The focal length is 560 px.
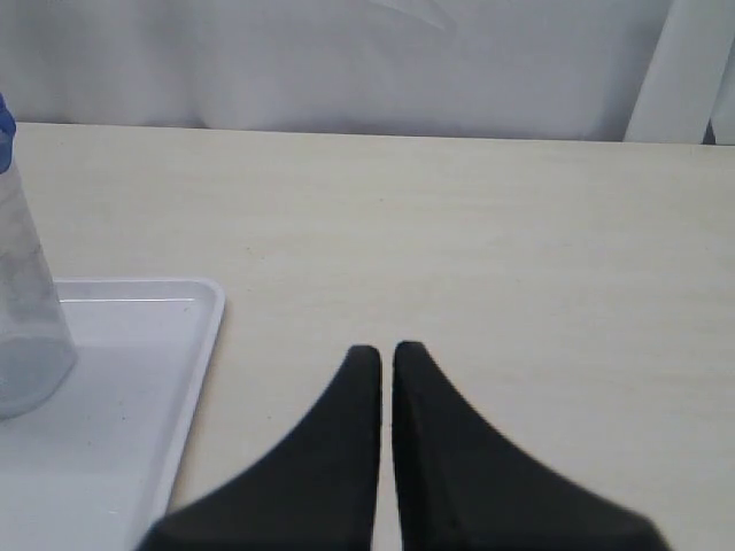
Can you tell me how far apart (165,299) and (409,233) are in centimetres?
21.7

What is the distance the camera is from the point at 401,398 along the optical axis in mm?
98

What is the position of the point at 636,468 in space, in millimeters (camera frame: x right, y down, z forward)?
(151, 122, 320)

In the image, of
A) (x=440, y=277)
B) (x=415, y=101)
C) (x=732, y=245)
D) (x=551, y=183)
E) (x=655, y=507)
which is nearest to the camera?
(x=655, y=507)

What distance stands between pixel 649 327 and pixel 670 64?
1.186 ft

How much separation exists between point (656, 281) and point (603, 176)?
0.648 feet

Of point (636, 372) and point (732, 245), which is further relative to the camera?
point (732, 245)

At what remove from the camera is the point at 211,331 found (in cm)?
39.4

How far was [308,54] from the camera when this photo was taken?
66.5 centimetres

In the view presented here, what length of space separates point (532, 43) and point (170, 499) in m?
0.59

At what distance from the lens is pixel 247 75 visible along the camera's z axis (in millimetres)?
679

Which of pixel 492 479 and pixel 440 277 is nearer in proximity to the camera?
pixel 492 479

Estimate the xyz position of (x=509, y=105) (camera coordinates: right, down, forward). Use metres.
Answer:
(0.174, -0.180, 0.695)

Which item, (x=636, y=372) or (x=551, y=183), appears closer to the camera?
(x=636, y=372)

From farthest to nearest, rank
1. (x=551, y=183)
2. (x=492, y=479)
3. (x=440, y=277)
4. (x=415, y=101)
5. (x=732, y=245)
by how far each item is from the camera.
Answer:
(x=415, y=101) > (x=551, y=183) > (x=732, y=245) > (x=440, y=277) > (x=492, y=479)

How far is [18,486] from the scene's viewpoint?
30.1cm

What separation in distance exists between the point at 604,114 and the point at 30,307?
64.4cm

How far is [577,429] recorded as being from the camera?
0.34 meters

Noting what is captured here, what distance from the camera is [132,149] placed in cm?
64.3

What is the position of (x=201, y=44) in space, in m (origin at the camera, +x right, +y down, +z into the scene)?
(-0.191, -0.240, 0.659)

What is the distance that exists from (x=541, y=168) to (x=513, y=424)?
1.242 ft

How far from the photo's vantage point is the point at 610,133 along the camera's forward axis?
715mm

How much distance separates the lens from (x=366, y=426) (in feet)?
0.27
